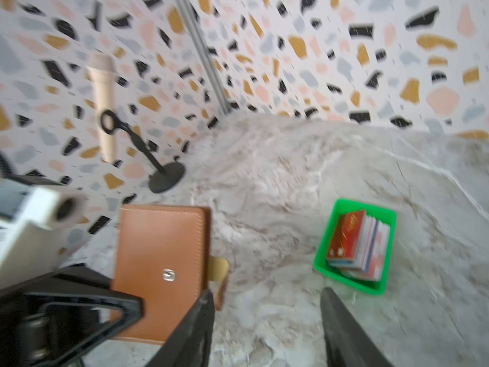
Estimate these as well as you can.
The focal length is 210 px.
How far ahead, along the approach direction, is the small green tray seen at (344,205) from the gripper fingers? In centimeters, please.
24.9cm along the approach axis.
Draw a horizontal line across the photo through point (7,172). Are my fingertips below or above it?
In the photo, the fingertips are below point (7,172).
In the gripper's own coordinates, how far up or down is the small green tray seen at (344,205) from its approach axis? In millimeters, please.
It's 110mm down in the gripper's frame.
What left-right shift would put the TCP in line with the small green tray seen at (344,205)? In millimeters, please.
Estimate: 134mm right.
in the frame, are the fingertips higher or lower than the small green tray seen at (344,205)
The fingertips are lower in the frame.
